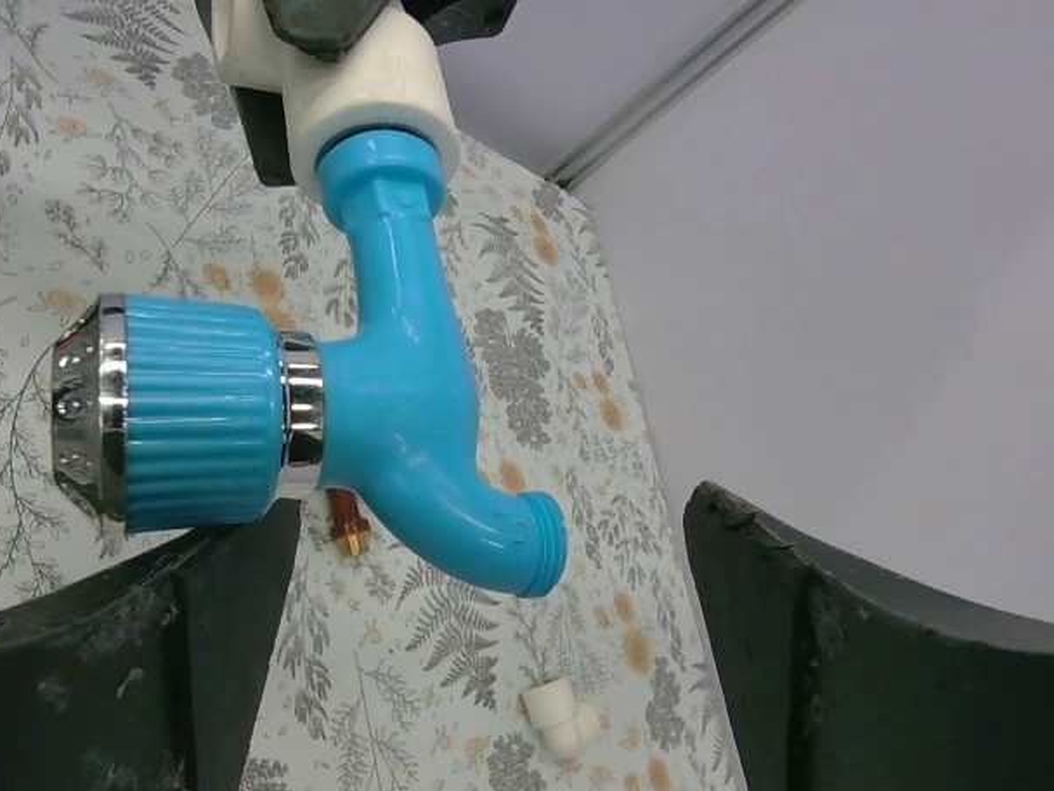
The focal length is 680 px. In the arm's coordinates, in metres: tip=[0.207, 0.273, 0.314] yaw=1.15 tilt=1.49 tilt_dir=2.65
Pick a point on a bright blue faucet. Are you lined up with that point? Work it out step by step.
Bright blue faucet: pixel (196, 415)
Going straight down, the gripper lands at: (76, 701)
Offset right in the image: about -0.067 m, ignoring height (the point only appears right of the landing spot because of the viewpoint)
Offset up in the image: about -0.012 m, ignoring height (the point only appears above the landing spot because of the viewpoint)
Image right, in the arm's axes = (cos(yaw), sin(yaw)) = (cos(1.15), sin(1.15)) = (0.408, 0.913)
Image up, in the arm's axes = (-sin(yaw), cos(yaw)) = (-0.913, 0.408)
Move = offset right * image right + offset up * image up = -0.067 * (0.408, 0.913) + (-0.012) * (-0.913, 0.408) = (-0.016, -0.066) m
Target = tip + move = (0.207, 0.273) + (-0.016, -0.066) = (0.191, 0.207) m
Length of the move = sqrt((-0.016)^2 + (-0.066)^2) = 0.068 m
Lined up (within 0.02 m)? 0.068 >= 0.02, so no
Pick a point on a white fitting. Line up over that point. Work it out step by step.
White fitting: pixel (569, 724)
Going straight down, the gripper lands at: (76, 701)
Offset right in the image: about 0.318 m
Offset up in the image: about 0.016 m, ignoring height (the point only appears below the landing spot because of the viewpoint)
Image right, in the arm's axes = (cos(yaw), sin(yaw)) = (cos(1.15), sin(1.15)) = (0.408, 0.913)
Image up, in the arm's axes = (-sin(yaw), cos(yaw)) = (-0.913, 0.408)
Move = offset right * image right + offset up * image up = 0.318 * (0.408, 0.913) + 0.016 * (-0.913, 0.408) = (0.115, 0.297) m
Target = tip + move = (0.207, 0.273) + (0.115, 0.297) = (0.322, 0.570) m
Length of the move = sqrt(0.115^2 + 0.297^2) = 0.318 m
Lined up before the move (within 0.02 m)? 0.318 >= 0.02, so no
